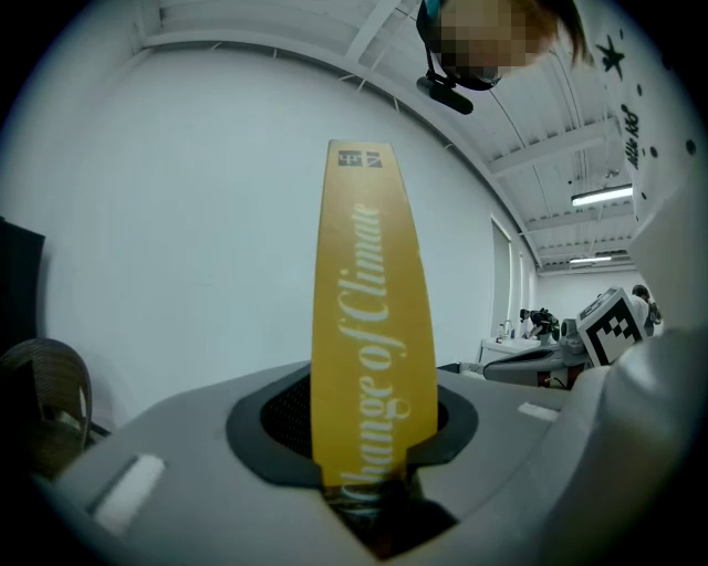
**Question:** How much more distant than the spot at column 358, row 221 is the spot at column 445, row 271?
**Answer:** about 101.0 centimetres

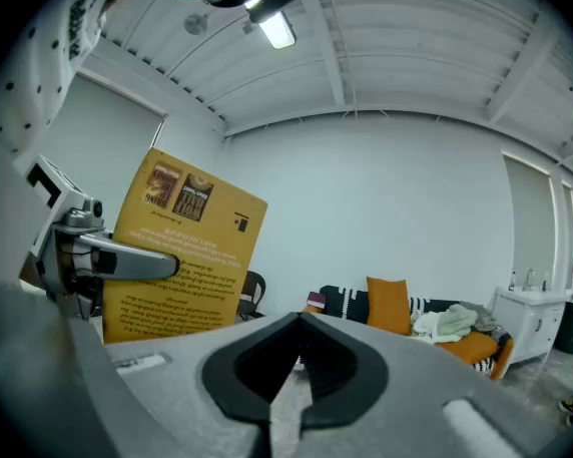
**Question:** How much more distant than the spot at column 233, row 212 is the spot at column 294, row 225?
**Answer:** about 150.8 centimetres

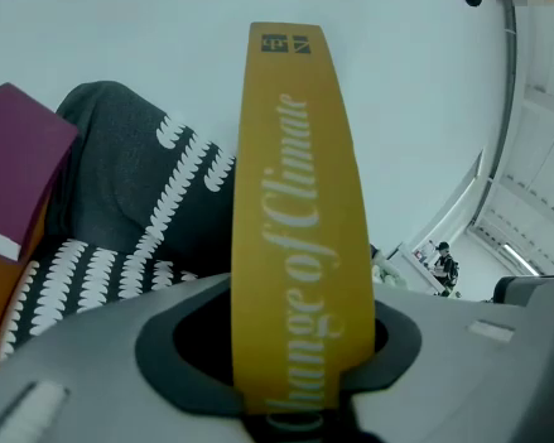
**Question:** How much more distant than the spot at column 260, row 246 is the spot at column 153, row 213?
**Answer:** about 28.3 centimetres

